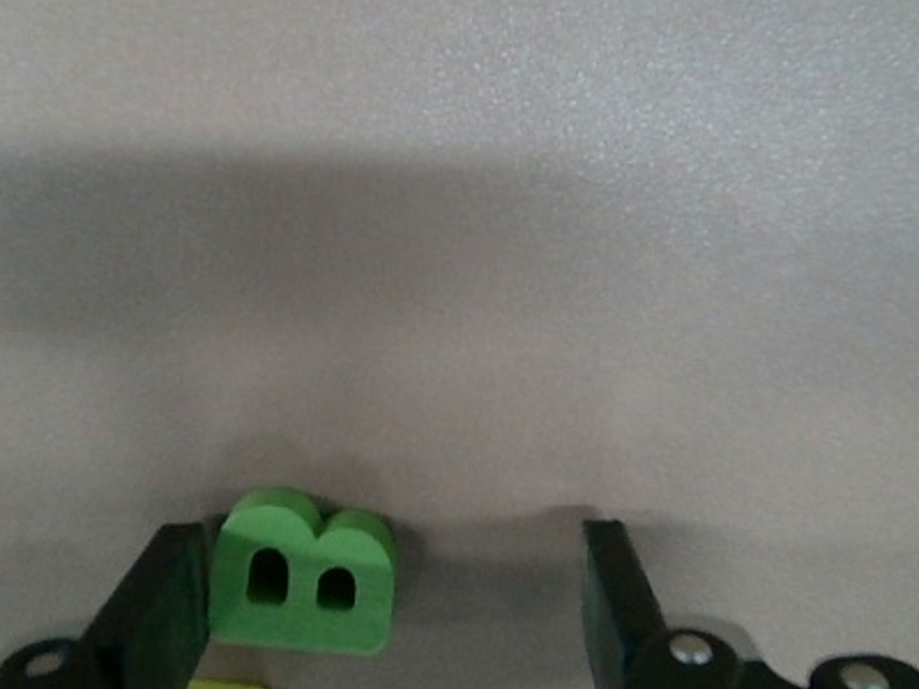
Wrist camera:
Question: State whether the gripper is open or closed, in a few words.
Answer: The gripper is open.

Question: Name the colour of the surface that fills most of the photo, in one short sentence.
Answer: The surface is grey.

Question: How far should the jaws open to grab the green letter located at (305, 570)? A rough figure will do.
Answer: 3cm.

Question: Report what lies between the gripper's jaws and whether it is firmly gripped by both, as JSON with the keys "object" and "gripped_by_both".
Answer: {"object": "green letter B", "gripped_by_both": false}

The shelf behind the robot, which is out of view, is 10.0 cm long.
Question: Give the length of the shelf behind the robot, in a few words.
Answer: 10.0 cm

